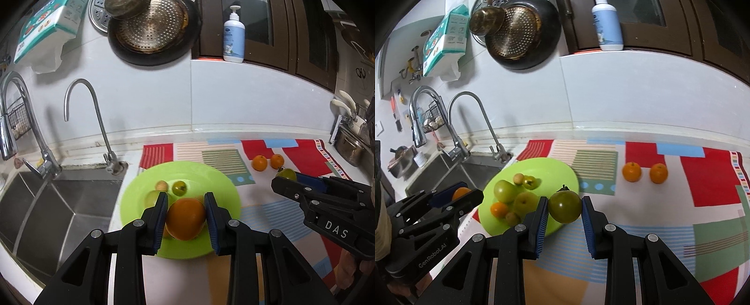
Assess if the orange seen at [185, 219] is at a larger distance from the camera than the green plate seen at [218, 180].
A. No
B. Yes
A
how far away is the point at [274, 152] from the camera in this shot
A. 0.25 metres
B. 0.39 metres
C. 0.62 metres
B
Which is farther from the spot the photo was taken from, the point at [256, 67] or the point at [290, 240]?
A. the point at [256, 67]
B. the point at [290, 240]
A
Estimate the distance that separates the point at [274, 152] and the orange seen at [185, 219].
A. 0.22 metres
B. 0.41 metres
B
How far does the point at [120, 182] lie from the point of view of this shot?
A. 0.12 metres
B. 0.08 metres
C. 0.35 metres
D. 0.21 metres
C
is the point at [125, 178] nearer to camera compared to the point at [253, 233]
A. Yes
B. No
B
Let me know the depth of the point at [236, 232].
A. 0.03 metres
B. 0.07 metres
B
